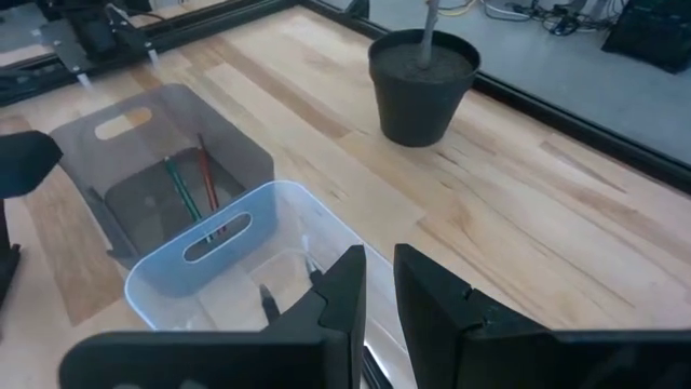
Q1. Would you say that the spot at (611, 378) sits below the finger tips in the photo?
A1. Yes.

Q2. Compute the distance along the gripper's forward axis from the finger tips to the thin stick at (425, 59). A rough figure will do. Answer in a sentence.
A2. I'd say 313 mm.

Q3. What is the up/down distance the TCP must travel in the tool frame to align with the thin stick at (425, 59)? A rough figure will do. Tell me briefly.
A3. 61 mm up in the wrist view.

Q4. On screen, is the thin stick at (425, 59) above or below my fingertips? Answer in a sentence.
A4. In the picture, the thin stick at (425, 59) is above the fingertips.

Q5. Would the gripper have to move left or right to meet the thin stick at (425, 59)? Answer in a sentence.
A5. For the thin stick at (425, 59), it's right.

